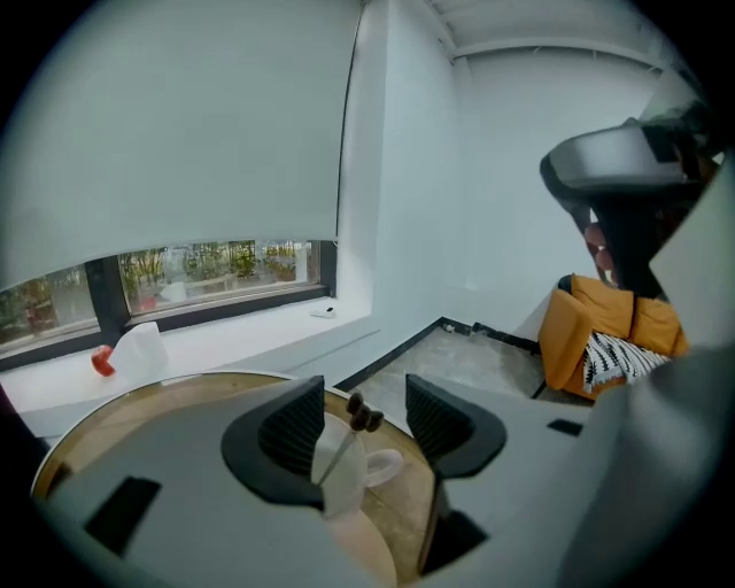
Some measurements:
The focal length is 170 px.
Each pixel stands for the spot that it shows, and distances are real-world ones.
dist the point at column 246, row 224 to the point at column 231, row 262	12.7 inches
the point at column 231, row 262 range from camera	26.1 inches
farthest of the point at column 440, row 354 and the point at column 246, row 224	the point at column 440, row 354
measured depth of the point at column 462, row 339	49.4 inches
